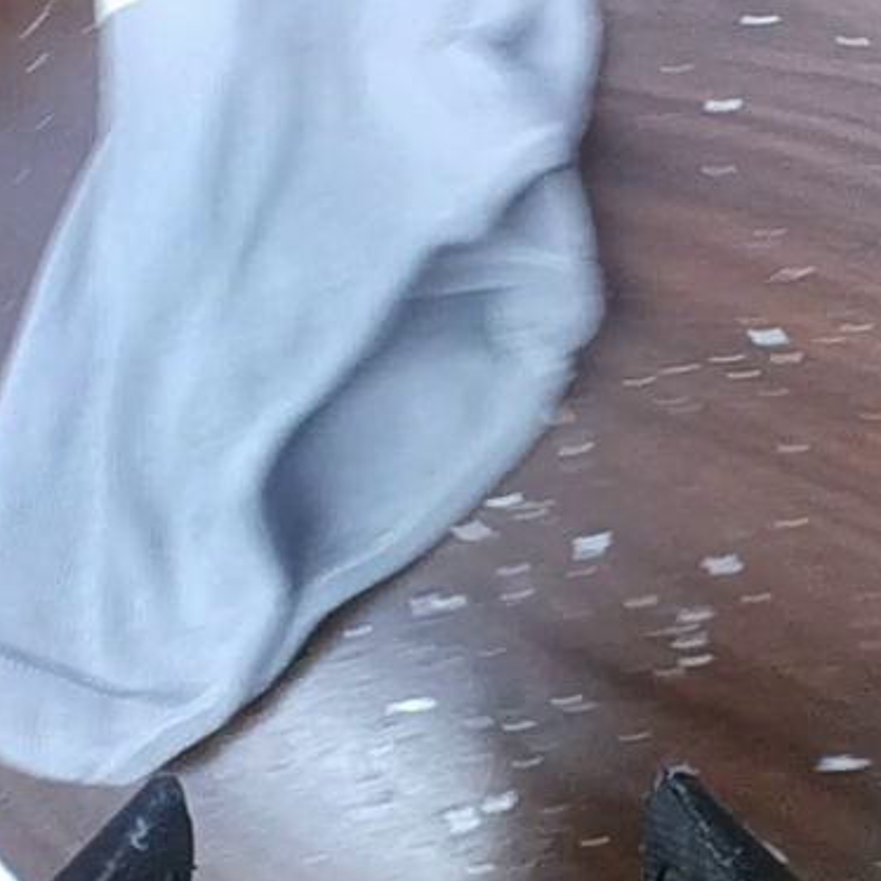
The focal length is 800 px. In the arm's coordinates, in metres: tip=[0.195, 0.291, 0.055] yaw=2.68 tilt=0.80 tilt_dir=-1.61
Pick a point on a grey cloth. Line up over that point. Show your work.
Grey cloth: pixel (316, 302)
Spot straight below the gripper: (518, 762)
Error right in the image: about -0.033 m
Error up in the image: about 0.089 m
Image right, in the arm's axes = (cos(yaw), sin(yaw)) = (cos(2.68), sin(2.68)) = (-0.895, 0.445)
Image up, in the arm's axes = (-sin(yaw), cos(yaw)) = (-0.445, -0.895)
Move = error right * image right + error up * image up = -0.033 * (-0.895, 0.445) + 0.089 * (-0.445, -0.895) = (-0.010, -0.094) m
Target = tip + move = (0.195, 0.291) + (-0.010, -0.094) = (0.185, 0.197) m
Length of the move = sqrt((-0.010)^2 + (-0.094)^2) = 0.095 m
Lined up before moving (within 0.02 m)? 0.095 >= 0.02, so no
